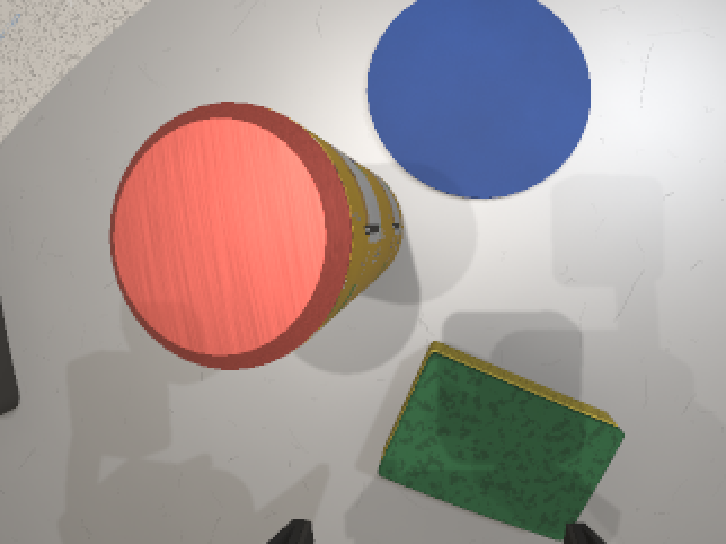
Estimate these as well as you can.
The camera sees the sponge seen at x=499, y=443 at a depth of 8 inches.
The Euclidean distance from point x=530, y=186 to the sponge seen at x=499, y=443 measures 4 inches.
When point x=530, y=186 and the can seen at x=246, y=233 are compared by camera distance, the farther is point x=530, y=186.
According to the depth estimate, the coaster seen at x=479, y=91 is 8 inches from the camera.
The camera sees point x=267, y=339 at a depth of 4 inches.
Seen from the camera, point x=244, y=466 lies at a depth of 10 inches.
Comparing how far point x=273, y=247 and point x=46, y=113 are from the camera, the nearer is point x=273, y=247.
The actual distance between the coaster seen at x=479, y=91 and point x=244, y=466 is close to 8 inches.
